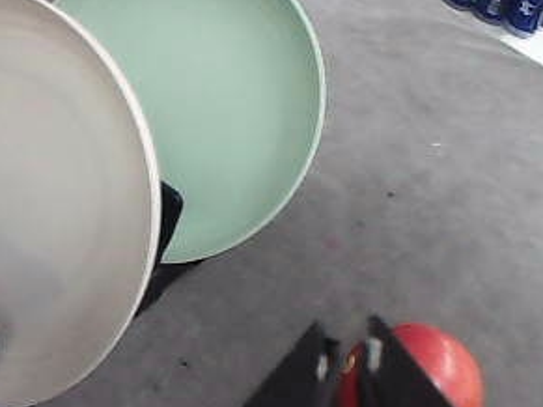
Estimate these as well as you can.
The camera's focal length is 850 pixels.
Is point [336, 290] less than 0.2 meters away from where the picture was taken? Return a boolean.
False

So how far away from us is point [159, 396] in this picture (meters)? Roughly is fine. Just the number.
0.49

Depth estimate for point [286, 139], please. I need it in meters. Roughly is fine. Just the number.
0.52

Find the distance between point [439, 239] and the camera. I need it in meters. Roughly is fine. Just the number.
0.66

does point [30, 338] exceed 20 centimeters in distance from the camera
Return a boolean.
True

